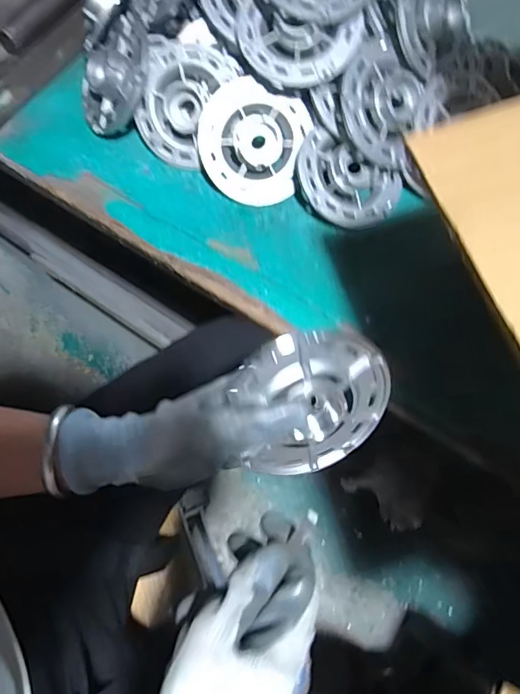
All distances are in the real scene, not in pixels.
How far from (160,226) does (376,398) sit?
28.8cm

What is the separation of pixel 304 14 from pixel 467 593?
3.481 ft

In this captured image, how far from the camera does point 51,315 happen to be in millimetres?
1211

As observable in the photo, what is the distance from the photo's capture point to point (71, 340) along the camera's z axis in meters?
1.21

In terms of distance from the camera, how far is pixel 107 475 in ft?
0.99

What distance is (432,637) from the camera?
3.077ft

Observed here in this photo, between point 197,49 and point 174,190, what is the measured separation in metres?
0.13

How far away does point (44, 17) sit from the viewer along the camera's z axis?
0.51m

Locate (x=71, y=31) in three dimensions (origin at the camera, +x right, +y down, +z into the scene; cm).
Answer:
(-20.3, -34.0, 52.7)

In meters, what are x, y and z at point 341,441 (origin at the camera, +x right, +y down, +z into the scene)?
(0.056, 0.065, 0.335)

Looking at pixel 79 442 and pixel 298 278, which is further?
pixel 298 278

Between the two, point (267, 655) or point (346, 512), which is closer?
point (267, 655)

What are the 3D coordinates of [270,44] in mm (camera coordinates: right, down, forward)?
(9, -275, 447)

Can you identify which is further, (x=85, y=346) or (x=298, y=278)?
(x=85, y=346)

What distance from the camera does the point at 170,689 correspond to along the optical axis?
245mm

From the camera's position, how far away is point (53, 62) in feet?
1.74

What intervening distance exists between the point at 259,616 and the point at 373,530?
0.87 metres

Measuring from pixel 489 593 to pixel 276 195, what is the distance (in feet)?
3.05

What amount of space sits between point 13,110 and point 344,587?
1012mm

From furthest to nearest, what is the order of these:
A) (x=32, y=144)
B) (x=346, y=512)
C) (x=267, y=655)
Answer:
1. (x=346, y=512)
2. (x=32, y=144)
3. (x=267, y=655)

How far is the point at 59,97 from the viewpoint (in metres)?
0.54

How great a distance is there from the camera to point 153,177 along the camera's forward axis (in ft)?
1.66

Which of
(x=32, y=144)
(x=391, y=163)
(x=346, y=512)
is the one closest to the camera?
(x=391, y=163)
